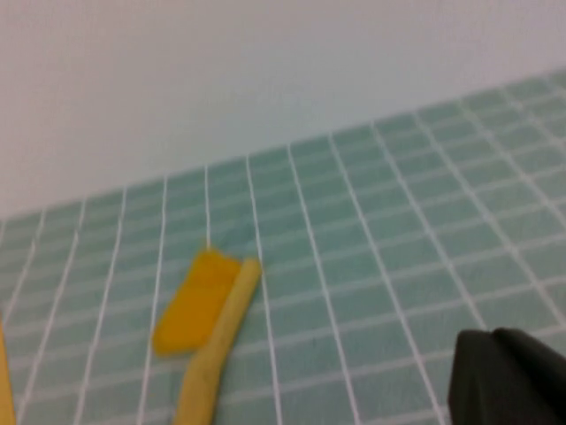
The camera is separated from the surface at 29,262 by 21.0 inches.
The distance between the lens and the brush seen at 203,379 is 13.9 inches.
The surface at 515,127 has a depth from the camera of 20.3 inches.
The range from the camera to the surface at 259,316 is 16.1 inches.
The brush seen at 203,379 and the surface at 283,311 are 3.3 inches apart.
The surface at 283,311 appears at a camera distance of 16.0 inches.
